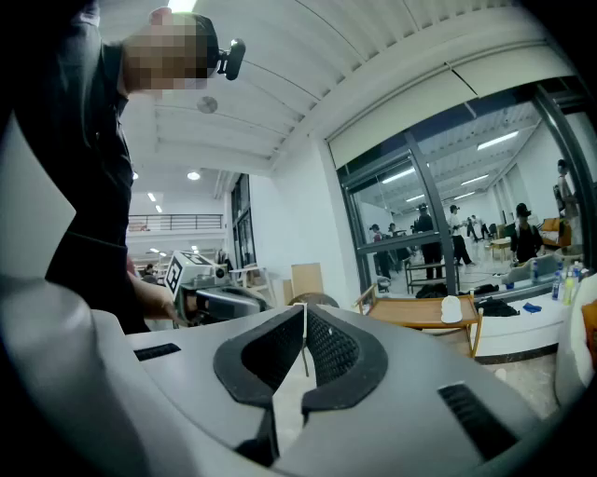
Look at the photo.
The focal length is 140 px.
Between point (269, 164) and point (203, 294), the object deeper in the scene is point (269, 164).
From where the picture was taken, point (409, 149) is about 98.5 centimetres away.
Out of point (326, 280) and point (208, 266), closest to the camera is point (208, 266).
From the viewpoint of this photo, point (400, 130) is 97.8 centimetres away.
